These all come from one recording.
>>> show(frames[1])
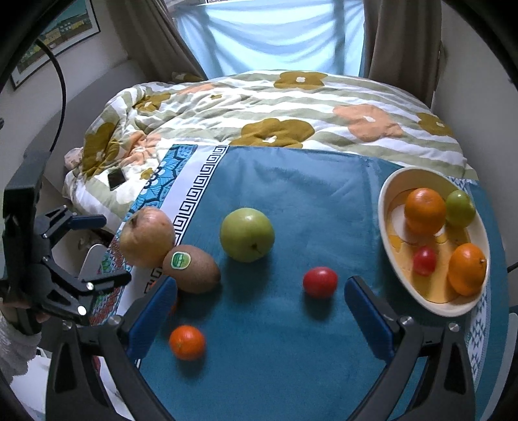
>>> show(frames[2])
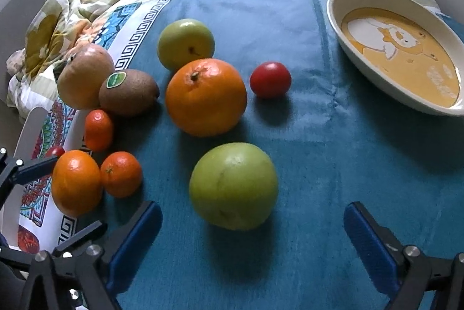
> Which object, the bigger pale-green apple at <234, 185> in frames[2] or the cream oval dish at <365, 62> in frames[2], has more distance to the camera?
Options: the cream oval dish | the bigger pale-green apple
the cream oval dish
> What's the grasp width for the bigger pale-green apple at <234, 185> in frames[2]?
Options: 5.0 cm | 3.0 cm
5.0 cm
